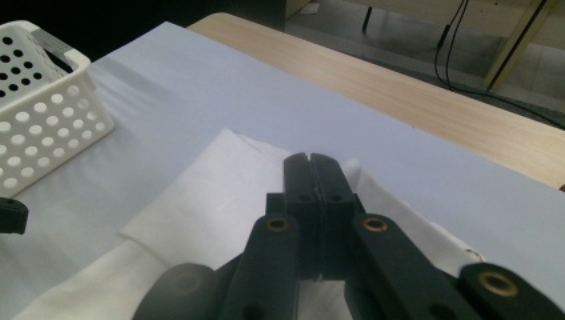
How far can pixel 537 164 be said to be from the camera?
27.2cm

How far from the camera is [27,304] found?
0.660 ft

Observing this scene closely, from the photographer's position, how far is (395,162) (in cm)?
25.6

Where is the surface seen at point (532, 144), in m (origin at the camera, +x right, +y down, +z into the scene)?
(0.250, -0.015, 0.287)

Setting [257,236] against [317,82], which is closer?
[257,236]

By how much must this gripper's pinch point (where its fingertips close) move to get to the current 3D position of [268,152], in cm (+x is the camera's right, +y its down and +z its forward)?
(-2.1, -1.2, 14.3)

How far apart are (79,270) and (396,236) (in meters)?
0.239

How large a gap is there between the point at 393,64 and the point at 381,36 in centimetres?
25.7

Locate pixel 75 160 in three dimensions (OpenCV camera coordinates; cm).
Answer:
(-20.2, 0.1, 28.1)

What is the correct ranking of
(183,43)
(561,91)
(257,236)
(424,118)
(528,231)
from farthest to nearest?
(561,91) → (183,43) → (424,118) → (528,231) → (257,236)

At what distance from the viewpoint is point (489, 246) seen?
0.676 feet

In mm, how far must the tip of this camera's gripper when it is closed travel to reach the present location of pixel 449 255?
85

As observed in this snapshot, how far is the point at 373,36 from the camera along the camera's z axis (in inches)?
62.32

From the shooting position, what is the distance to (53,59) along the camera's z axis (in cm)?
36.3

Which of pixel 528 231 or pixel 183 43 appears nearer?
pixel 528 231

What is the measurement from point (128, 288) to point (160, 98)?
211 millimetres

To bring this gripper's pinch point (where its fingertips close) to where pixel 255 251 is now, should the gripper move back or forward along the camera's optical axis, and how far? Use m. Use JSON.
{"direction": "back", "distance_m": 0.049}

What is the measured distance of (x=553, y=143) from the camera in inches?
11.26

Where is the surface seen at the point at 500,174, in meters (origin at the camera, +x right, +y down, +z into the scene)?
(0.185, 0.012, 0.243)

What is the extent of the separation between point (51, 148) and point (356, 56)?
4.768 ft

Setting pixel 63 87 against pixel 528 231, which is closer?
pixel 528 231

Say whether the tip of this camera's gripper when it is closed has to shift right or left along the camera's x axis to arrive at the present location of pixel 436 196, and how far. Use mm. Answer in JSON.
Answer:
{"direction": "right", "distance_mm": 116}

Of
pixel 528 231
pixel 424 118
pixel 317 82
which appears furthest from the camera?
pixel 317 82

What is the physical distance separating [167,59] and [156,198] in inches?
8.97

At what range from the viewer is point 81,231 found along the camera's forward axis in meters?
0.234

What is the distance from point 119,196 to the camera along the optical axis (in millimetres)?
252

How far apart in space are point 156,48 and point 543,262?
466mm
